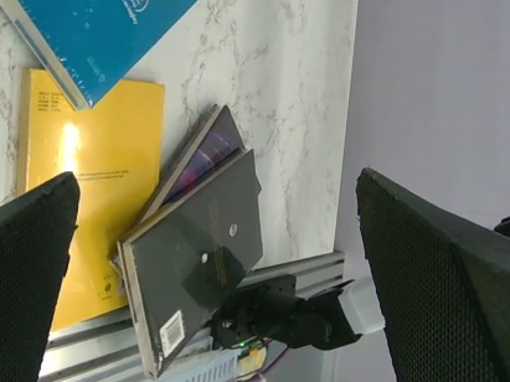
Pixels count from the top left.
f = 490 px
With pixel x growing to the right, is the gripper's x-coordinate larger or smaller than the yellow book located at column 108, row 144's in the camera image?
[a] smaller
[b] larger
b
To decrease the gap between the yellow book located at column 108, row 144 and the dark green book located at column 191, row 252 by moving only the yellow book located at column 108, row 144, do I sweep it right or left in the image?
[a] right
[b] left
a
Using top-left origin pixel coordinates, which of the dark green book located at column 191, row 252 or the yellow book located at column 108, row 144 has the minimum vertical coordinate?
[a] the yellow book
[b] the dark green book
a
